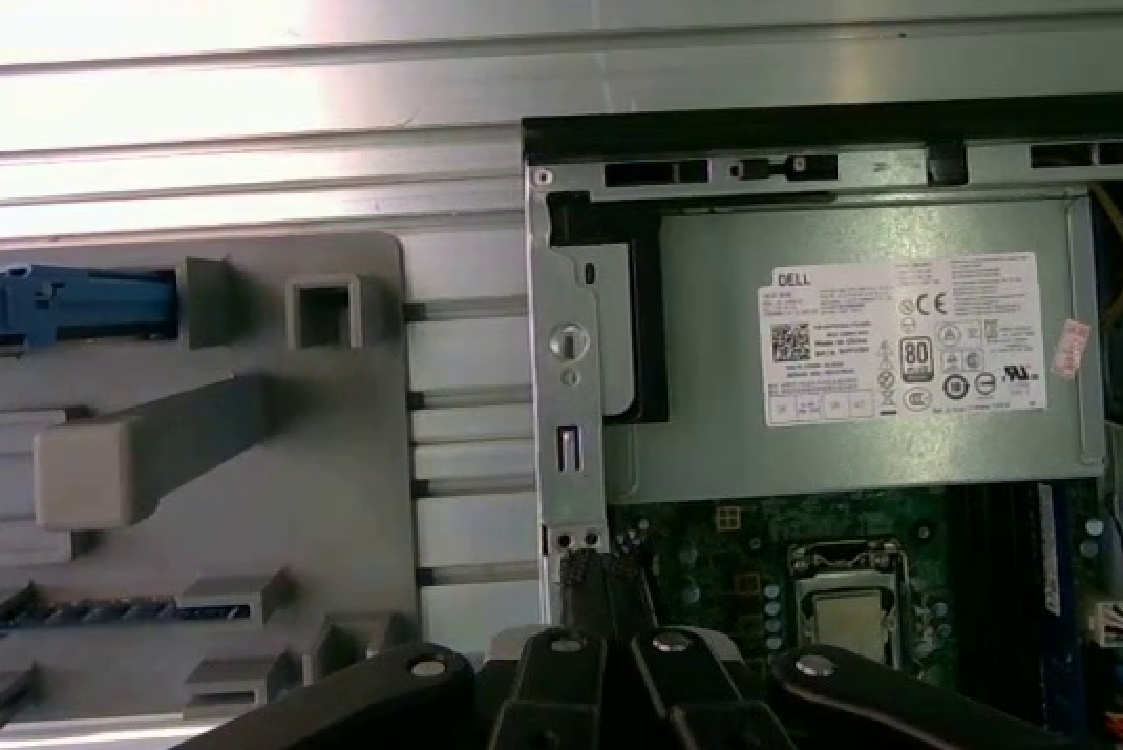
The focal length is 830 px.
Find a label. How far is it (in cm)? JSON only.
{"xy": [909, 339], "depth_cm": 22.2}
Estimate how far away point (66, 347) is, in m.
0.364
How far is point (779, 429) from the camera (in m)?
0.221
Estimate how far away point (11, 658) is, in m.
0.360
